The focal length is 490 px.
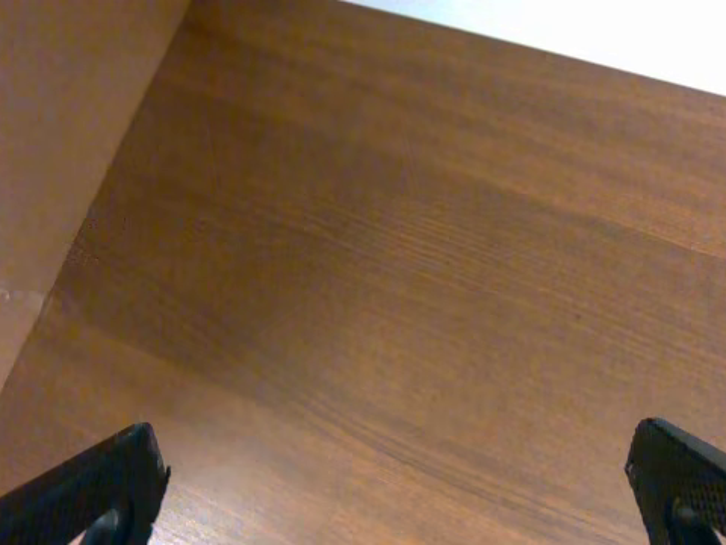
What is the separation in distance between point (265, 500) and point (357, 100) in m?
0.405

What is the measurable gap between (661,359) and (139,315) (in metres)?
0.506

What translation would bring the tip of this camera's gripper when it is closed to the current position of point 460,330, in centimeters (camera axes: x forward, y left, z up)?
(35.1, -8.3, -2.0)

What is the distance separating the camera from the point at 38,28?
0.468 metres

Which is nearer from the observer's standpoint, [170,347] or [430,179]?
[430,179]

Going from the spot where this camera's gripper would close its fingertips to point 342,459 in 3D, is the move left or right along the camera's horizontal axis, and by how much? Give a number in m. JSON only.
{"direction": "left", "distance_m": 0.025}

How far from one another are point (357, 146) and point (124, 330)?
31.0cm

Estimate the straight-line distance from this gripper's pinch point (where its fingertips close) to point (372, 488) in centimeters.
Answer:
37.8

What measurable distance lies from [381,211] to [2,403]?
453mm

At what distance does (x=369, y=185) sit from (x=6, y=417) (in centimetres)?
45.4

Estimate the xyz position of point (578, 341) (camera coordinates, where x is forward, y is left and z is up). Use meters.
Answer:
(0.419, -0.190, -0.061)

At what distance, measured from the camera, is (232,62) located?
1.867 feet

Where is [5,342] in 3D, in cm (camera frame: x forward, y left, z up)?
(54.3, 37.5, -7.4)

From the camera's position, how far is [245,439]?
0.475 meters

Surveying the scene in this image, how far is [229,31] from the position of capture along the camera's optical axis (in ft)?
1.903

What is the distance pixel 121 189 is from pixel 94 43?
0.150 meters

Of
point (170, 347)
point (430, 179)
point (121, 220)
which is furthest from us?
point (121, 220)

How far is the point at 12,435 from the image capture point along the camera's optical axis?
0.538 metres

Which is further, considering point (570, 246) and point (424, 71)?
point (424, 71)

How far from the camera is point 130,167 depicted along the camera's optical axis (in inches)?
22.55

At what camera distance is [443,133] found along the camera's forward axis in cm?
48.9

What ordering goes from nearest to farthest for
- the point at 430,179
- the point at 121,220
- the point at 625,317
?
1. the point at 625,317
2. the point at 430,179
3. the point at 121,220

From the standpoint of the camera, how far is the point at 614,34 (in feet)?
1.373

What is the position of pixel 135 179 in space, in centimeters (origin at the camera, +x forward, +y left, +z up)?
(56.8, 25.3, 10.4)

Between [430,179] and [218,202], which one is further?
[218,202]

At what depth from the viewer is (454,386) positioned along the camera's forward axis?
1.436ft

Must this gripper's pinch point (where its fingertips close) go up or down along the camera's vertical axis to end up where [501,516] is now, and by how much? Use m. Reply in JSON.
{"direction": "down", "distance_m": 0.174}
